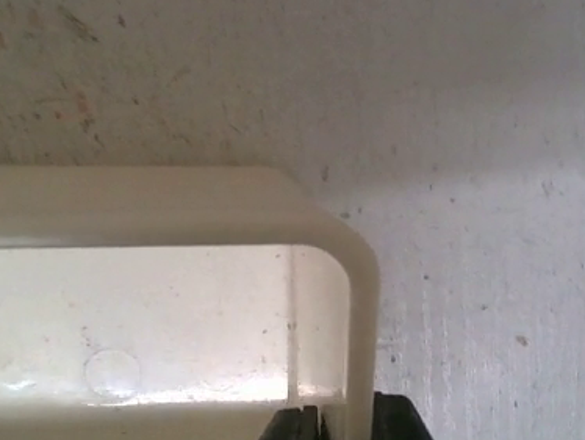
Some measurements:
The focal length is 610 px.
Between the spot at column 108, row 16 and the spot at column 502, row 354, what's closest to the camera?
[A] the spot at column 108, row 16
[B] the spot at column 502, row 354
A
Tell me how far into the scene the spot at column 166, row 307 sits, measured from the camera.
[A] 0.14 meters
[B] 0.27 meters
A
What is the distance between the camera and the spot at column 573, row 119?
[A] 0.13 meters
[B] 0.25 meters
A
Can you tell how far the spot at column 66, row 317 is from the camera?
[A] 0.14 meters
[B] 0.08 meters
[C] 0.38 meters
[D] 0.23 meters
A
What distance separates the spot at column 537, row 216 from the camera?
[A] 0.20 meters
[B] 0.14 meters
B
